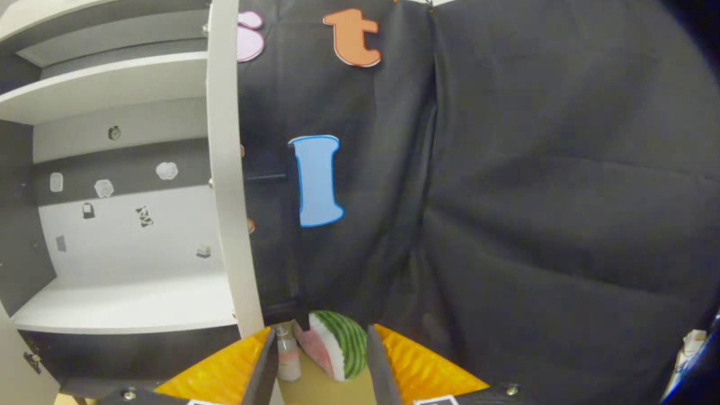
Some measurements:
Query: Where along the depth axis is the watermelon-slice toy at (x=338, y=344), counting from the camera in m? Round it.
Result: About 0.38 metres
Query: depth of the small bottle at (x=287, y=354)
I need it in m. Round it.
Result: About 0.37 metres
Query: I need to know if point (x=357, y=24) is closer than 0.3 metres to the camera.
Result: No
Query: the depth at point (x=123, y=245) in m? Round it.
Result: About 0.30 metres
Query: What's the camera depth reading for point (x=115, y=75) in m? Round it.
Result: About 0.17 metres
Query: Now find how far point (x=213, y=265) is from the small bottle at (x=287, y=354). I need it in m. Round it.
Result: About 0.19 metres
